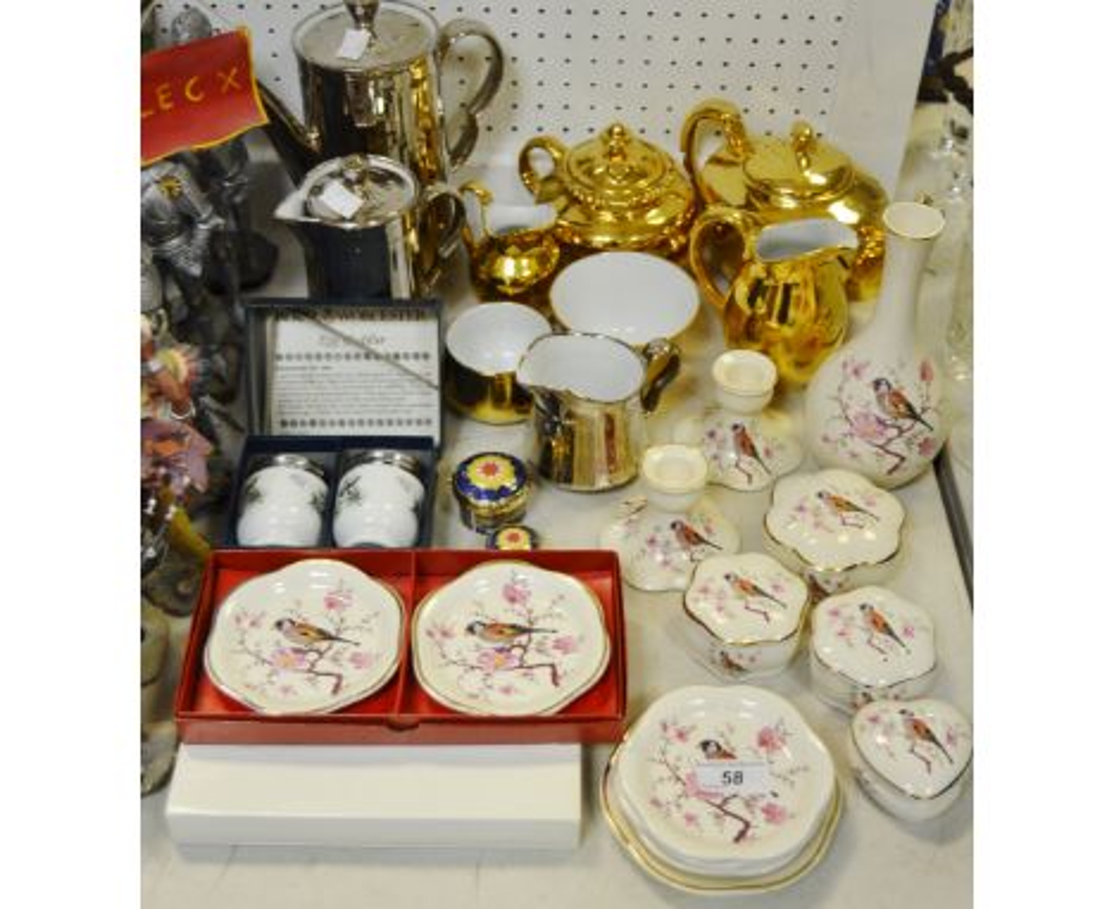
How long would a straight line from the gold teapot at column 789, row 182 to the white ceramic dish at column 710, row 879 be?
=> Roughly 21 inches.
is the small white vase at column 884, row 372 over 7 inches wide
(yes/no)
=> No.
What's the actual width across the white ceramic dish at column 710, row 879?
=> Roughly 5 inches.
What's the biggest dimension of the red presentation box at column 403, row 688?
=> Roughly 10 inches.
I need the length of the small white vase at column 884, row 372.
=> Roughly 7 inches.
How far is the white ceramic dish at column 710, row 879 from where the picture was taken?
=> Roughly 44 inches.
